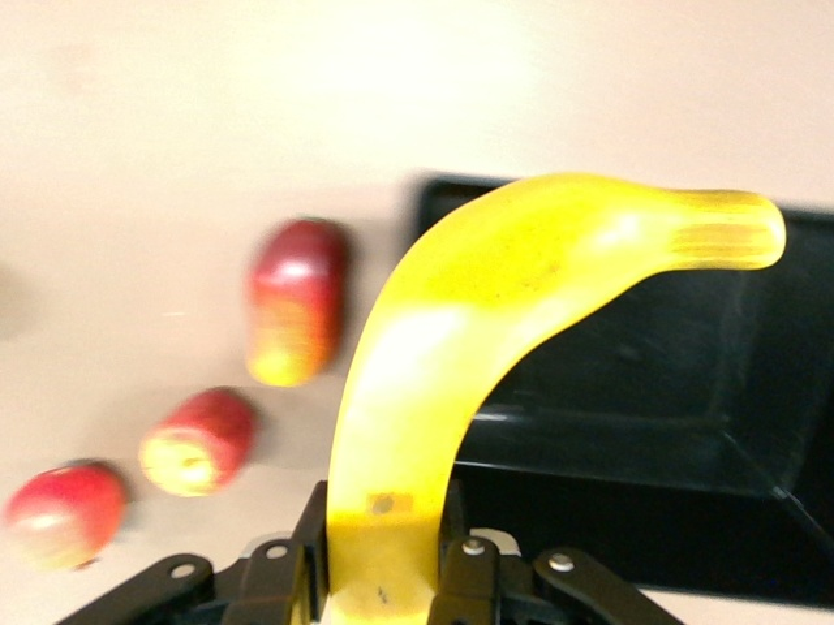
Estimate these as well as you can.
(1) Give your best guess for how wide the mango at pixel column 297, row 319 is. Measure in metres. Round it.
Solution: About 0.06 metres
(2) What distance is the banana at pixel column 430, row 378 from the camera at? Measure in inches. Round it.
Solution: About 4 inches
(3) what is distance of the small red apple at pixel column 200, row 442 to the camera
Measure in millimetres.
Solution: About 346 millimetres
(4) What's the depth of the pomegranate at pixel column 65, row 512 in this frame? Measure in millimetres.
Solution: About 379 millimetres
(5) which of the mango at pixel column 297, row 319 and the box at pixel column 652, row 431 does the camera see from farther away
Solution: The box
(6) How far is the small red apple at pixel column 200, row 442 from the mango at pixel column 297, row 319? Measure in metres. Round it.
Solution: About 0.12 metres
